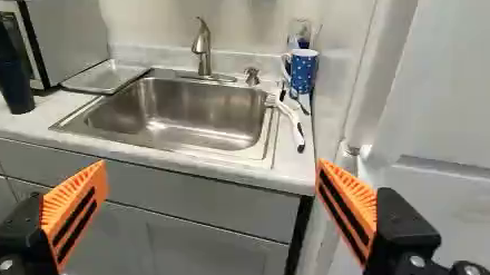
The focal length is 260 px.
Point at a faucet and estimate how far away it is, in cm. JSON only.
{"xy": [203, 40], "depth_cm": 94.1}
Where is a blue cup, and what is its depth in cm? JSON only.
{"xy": [304, 59], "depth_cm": 84.1}
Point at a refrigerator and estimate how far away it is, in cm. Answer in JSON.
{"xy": [435, 92], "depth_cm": 27.4}
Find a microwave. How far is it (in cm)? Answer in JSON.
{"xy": [57, 33], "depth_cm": 89.1}
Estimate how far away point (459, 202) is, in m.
0.321
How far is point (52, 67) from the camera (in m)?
0.891
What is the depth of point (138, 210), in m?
0.699
